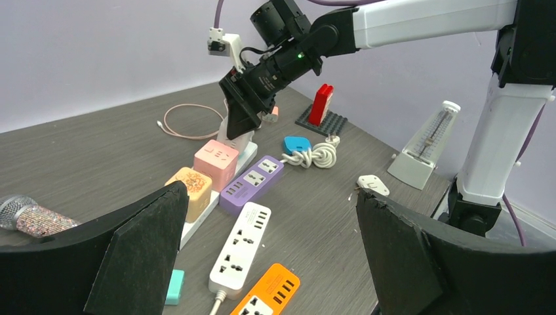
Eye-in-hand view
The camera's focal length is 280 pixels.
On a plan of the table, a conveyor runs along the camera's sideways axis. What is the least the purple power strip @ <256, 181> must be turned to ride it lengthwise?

57°

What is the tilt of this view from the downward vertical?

52°

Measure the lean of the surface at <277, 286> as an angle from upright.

89°

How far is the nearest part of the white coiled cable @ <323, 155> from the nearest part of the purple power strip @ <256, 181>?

3.6 cm

